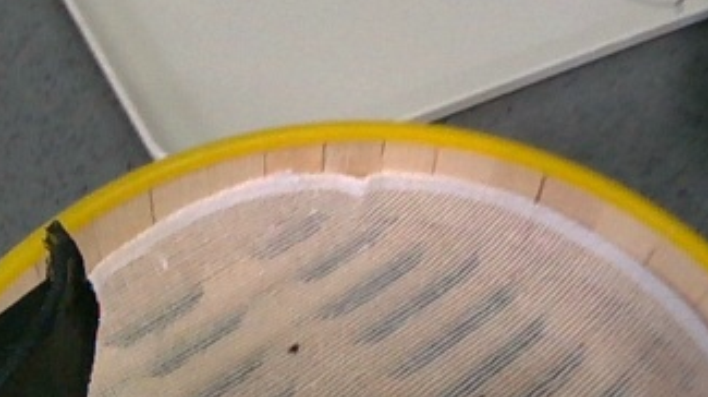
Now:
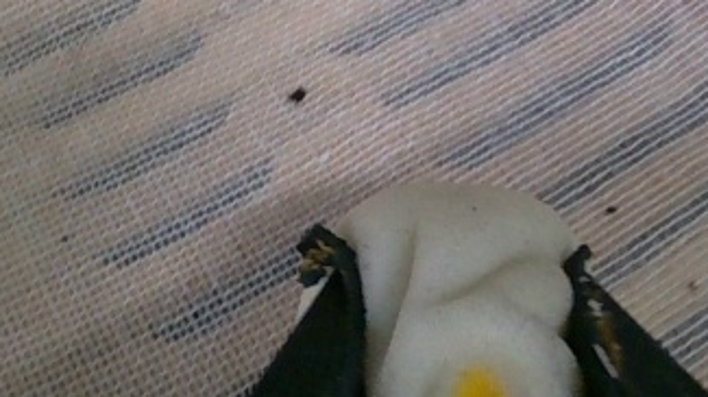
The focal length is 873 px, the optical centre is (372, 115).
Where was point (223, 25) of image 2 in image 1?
[245, 311]
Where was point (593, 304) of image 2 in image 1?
on the gripper
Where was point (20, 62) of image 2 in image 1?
[127, 343]
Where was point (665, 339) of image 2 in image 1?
out of view
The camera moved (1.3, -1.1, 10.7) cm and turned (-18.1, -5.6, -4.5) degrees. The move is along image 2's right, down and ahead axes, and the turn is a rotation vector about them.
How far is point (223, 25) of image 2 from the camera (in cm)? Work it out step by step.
Match in image 1: (245, 311)
Lens distortion: small
Corrected for the turn = (245, 311) rotated by (18.1, 5.6, 4.5) degrees = (330, 24)
Disparity in x = 330 - 223 = 107 px
Pixels from centre = 330 - 372 = -42 px
Depth = (focal length × move right - pixels from centre × move ahead) / disparity = (873 × 1.3 - (-42) × 10.7) / 107 = (1134.9 - (-449.4)) / 107 = 1584.3 / 107 = 14.8 cm
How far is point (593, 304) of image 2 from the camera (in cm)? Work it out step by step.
Match in image 1: it moves with the camera, so can't triangulate
Depth by eye ≈ 8.6 cm
